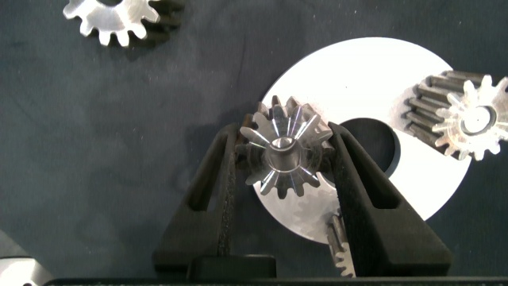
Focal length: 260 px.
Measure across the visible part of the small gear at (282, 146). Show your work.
Actual size ≈ 4.2 cm
Opposite edges: (272, 187), (294, 98)
Size in the image = √((294 − 272)² + (187 − 98)²) = 92 px
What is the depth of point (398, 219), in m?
0.072
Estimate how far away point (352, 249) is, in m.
0.088
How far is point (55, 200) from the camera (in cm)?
19.1
